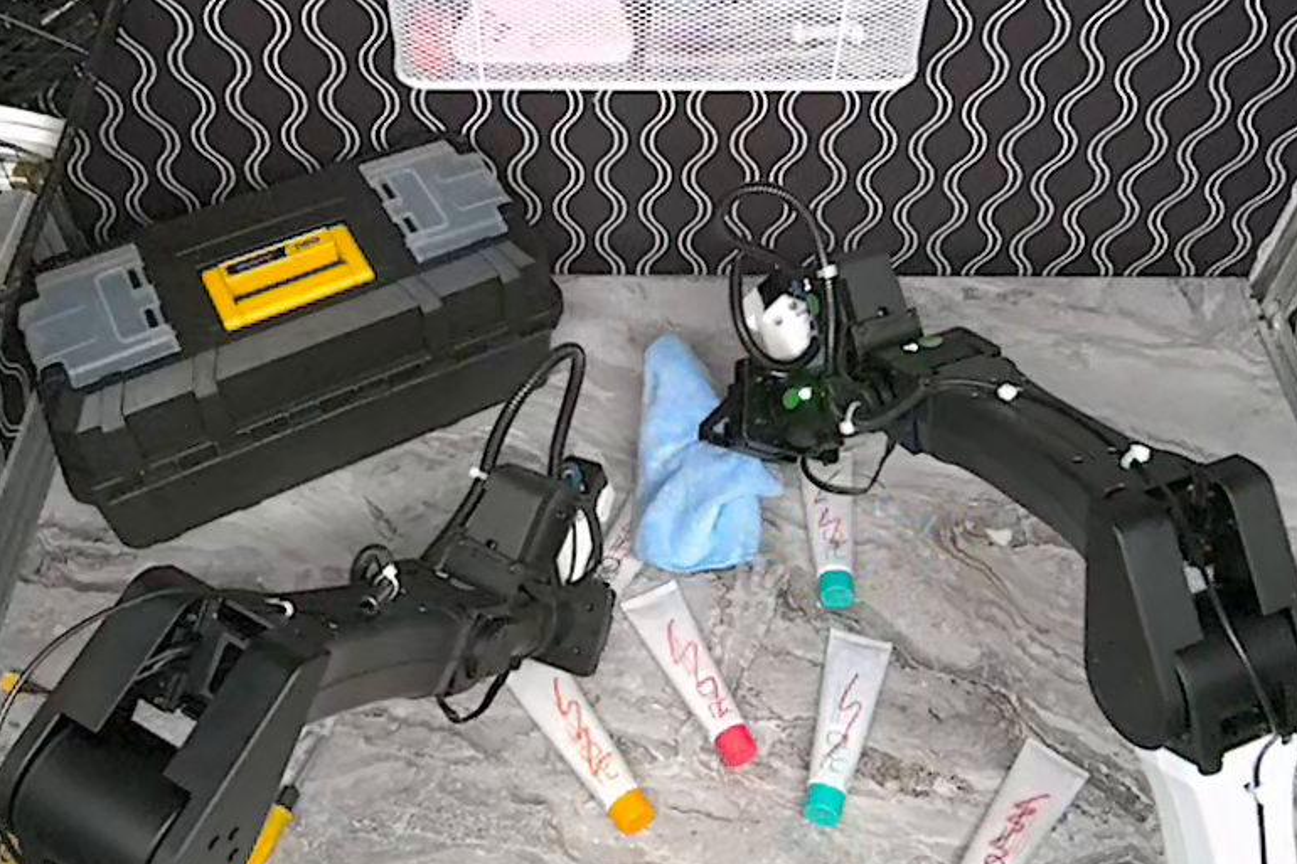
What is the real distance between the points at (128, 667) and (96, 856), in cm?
7.4
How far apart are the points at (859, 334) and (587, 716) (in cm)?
34.4
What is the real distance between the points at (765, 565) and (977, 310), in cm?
37.1
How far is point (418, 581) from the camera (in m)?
0.715
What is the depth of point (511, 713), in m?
0.945
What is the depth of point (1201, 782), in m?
0.611
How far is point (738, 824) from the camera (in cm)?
89.5
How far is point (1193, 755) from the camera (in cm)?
60.4
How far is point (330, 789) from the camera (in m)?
0.914
